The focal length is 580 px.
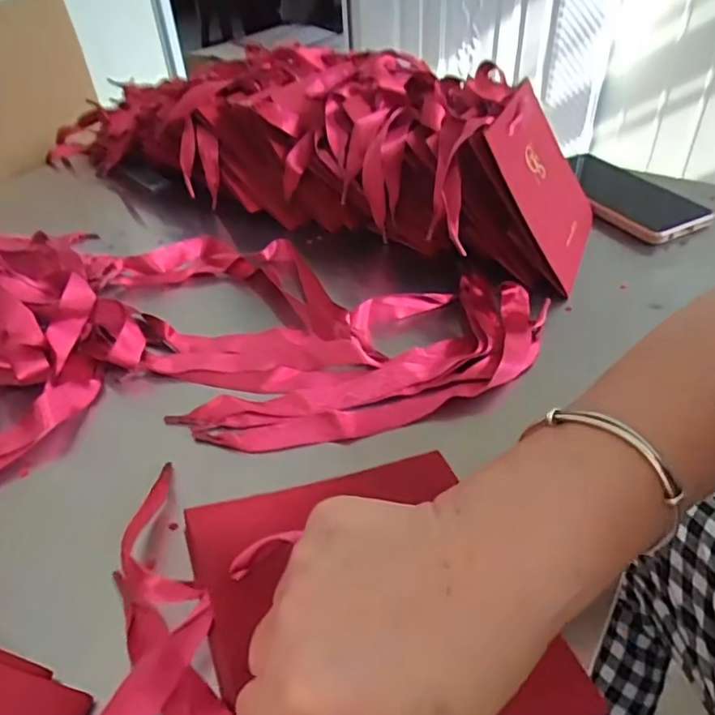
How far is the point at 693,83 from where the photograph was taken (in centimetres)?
175.8

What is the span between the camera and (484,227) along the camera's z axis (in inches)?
17.89

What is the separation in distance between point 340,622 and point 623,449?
11.1 centimetres

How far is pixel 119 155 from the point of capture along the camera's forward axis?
63.5 centimetres

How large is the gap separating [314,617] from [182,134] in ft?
1.71

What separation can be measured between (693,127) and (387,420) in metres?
1.96

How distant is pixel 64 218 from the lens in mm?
758

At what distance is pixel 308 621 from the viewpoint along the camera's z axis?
0.18 m

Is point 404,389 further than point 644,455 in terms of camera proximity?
Yes

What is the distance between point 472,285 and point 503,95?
163 millimetres

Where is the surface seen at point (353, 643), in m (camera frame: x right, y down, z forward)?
(-0.001, 0.085, 0.172)

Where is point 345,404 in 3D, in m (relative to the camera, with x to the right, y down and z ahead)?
(-0.007, 0.030, 0.361)

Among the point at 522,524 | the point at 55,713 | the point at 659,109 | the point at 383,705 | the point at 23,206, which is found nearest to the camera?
the point at 383,705

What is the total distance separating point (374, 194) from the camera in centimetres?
49.3

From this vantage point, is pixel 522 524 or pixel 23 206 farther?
pixel 23 206

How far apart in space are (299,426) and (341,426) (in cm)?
2.6

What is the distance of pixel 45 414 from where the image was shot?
13.79 inches

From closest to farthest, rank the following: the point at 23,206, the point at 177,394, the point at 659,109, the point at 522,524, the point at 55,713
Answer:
the point at 522,524 → the point at 55,713 → the point at 177,394 → the point at 23,206 → the point at 659,109

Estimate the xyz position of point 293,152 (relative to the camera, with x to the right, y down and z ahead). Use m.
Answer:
(-0.056, -0.181, 0.510)

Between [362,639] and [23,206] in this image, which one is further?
[23,206]

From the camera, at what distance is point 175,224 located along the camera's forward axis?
2.207ft

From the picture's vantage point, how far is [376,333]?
441 mm

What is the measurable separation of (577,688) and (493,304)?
0.27 meters
